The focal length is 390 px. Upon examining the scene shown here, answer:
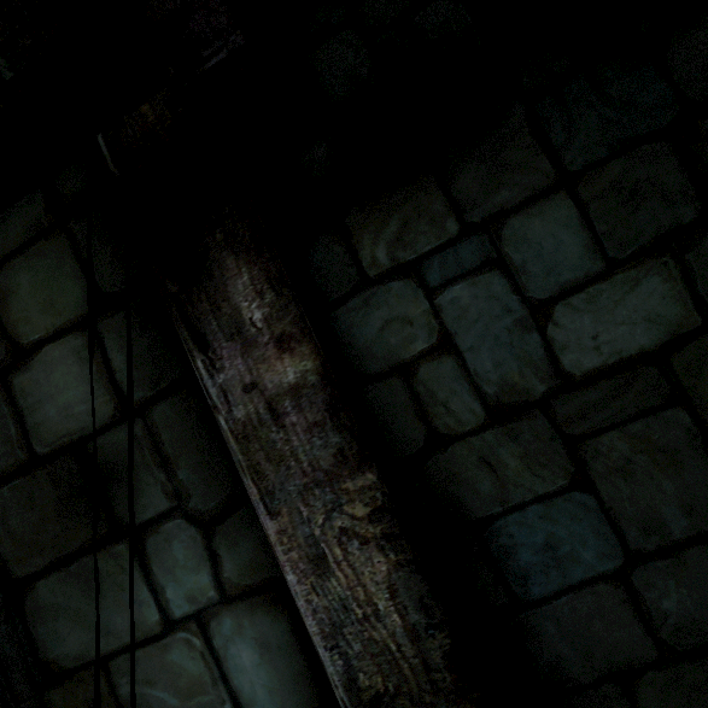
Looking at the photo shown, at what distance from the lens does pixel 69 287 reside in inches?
45.5

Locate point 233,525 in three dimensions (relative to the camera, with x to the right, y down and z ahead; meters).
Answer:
(-0.32, 0.46, 1.03)

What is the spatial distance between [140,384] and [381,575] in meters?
0.83

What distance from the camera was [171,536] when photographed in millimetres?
1065

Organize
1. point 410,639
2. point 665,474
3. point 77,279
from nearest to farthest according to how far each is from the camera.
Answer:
point 410,639 < point 77,279 < point 665,474

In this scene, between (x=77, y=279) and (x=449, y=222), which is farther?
(x=449, y=222)

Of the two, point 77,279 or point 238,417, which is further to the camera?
point 77,279

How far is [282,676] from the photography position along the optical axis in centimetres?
99

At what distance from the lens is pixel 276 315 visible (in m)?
1.00

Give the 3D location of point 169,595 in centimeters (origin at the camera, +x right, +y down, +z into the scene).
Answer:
(-51, 67, 106)

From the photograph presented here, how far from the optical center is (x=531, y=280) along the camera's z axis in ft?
4.60

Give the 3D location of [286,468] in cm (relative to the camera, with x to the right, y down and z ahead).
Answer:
(-17, 29, 98)

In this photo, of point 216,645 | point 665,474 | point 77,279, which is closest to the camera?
point 216,645

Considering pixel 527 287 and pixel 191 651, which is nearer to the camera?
pixel 191 651

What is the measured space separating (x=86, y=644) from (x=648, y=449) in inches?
74.0

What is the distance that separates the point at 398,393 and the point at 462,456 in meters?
0.33

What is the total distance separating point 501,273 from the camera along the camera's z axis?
4.70 ft

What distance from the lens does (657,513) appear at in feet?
4.26

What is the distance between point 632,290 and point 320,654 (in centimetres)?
149

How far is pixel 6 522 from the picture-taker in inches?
46.4

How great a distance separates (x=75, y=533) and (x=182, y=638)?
1.43ft

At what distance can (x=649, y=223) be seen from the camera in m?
1.33

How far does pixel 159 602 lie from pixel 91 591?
231 millimetres
